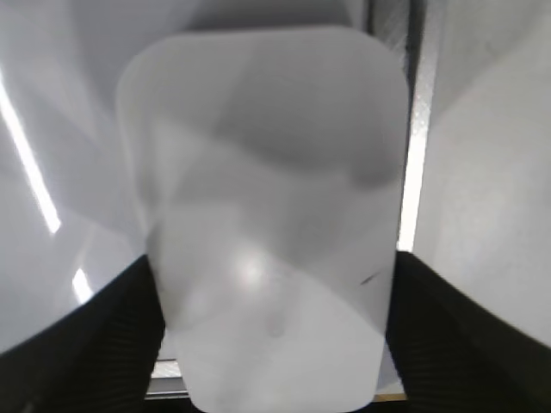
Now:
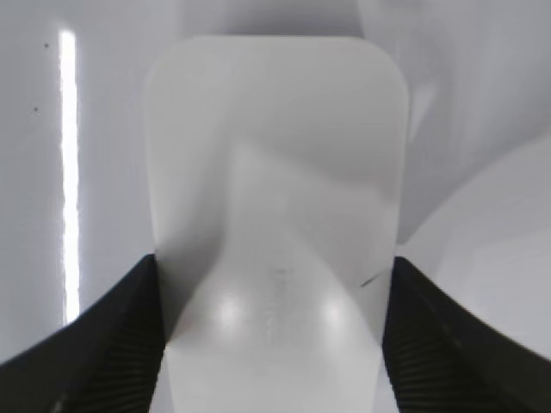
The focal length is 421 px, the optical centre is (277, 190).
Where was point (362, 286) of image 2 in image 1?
moved
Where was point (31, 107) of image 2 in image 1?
out of view
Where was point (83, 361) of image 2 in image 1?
on the gripper
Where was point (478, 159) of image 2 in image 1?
out of view
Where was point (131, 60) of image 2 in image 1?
out of view
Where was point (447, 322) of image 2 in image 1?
on the gripper
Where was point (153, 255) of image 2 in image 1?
on the gripper
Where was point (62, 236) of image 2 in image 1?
out of view
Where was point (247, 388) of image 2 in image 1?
out of view
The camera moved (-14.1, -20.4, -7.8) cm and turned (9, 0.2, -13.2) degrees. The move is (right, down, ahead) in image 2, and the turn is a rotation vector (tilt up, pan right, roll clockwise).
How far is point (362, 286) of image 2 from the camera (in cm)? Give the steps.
Same point in image 1: it moved, so can't triangulate
Depth: about 11.2 cm
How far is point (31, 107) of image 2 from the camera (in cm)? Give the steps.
Same point in image 1: out of view, so can't triangulate
Depth: about 12.8 cm
